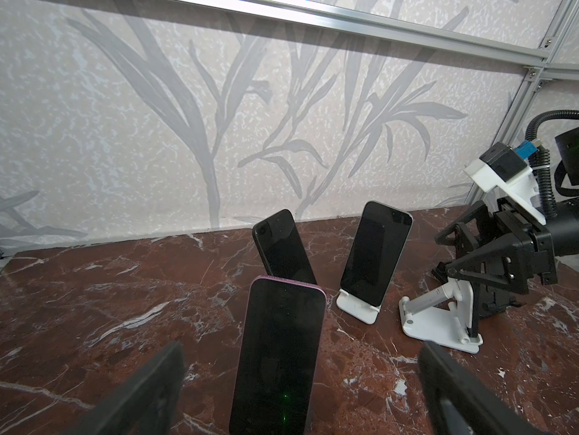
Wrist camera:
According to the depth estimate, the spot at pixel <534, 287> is 18.6 inches from the camera.
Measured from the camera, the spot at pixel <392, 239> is 13.8 inches away.
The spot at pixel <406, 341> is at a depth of 14.2 inches.
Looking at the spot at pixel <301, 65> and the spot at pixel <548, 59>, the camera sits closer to the spot at pixel <301, 65>.
